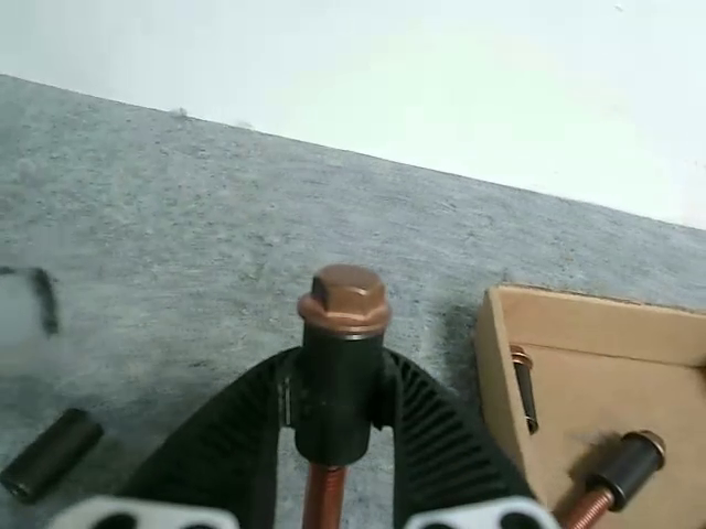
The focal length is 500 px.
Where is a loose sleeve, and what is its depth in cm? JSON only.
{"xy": [50, 454], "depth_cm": 18.6}
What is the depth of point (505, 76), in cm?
38.5
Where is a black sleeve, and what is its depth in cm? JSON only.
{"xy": [333, 402], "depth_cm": 11.4}
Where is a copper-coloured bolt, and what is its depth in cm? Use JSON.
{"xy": [344, 299], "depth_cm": 11.0}
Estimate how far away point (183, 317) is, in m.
0.265
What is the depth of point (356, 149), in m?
0.444
